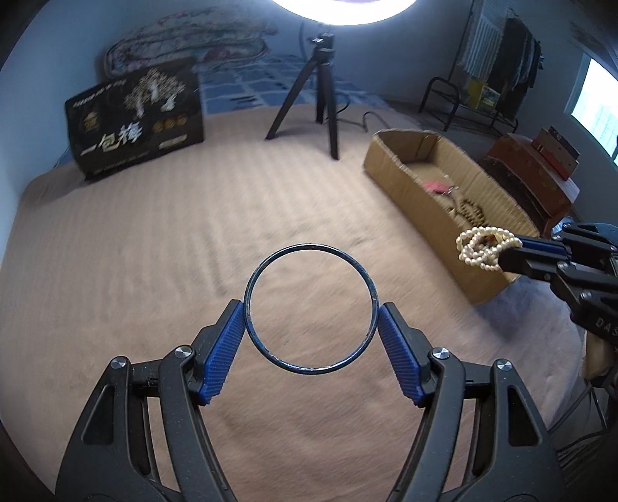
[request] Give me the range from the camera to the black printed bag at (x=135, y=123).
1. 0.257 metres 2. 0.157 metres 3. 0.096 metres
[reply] 1.
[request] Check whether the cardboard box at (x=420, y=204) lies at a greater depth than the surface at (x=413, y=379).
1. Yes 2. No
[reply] 1.
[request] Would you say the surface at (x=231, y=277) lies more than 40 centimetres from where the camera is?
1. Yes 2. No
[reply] 2.
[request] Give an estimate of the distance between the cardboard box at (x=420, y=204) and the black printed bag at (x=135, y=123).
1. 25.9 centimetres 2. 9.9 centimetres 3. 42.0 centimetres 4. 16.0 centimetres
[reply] 3.
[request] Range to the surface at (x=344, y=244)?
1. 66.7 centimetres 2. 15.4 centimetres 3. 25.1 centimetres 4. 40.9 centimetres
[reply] 3.
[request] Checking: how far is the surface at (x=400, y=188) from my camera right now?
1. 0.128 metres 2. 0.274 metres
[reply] 2.
